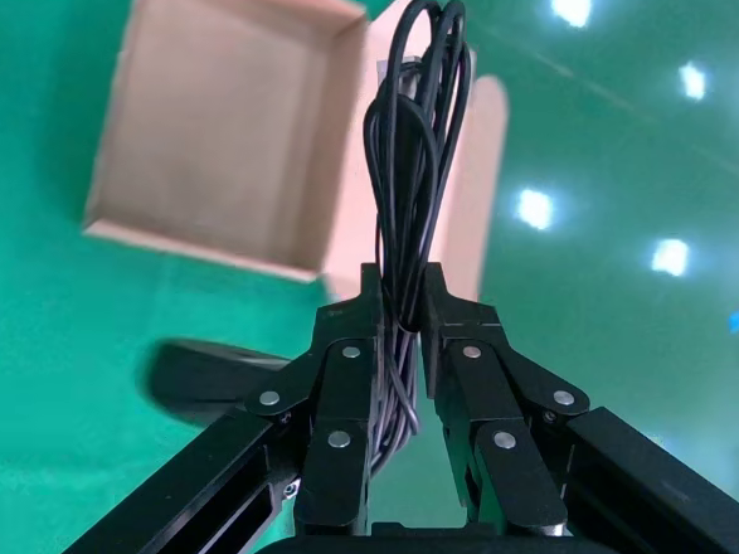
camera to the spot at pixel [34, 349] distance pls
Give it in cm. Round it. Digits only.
40
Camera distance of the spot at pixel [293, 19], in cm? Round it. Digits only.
49
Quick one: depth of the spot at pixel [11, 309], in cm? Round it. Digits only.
39
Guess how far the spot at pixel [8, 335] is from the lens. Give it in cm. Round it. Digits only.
39
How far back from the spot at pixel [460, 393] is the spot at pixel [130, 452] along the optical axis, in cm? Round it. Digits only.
34
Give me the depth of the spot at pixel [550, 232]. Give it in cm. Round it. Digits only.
68
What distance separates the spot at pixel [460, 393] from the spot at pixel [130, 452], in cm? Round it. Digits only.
41
